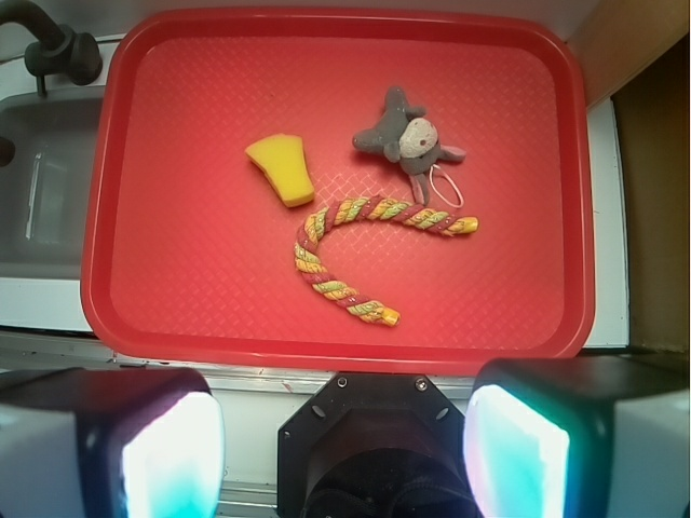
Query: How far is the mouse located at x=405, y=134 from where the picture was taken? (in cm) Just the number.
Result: 27.4
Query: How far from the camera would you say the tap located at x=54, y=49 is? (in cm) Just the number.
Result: 28.5
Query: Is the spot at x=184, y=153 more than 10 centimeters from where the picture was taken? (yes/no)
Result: yes
